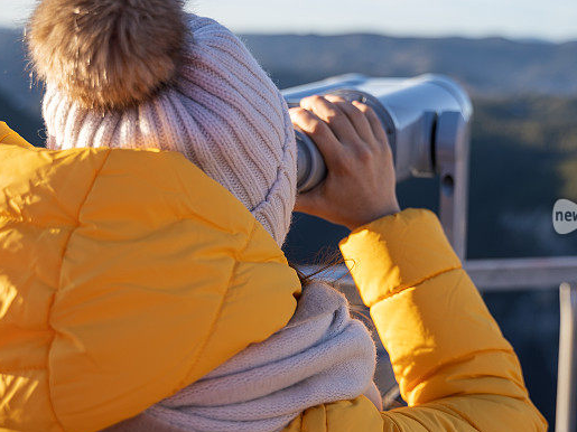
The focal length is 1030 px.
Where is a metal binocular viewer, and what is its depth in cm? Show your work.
Location: (409, 134)
Endpoints: (284, 90), (467, 168)
Apparent span = sqrt((467 - 284)^2 + (168 - 90)^2) = 199 px
Actual span: about 25.6 cm
Depth = focal length * actual span / apparent span = 1030 * 25.6 / 199 = 132.5 cm
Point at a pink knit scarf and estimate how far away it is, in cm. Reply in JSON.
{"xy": [236, 397], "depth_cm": 81.6}
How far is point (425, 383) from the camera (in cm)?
100.2
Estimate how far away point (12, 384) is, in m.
0.775
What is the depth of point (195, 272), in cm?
78.9
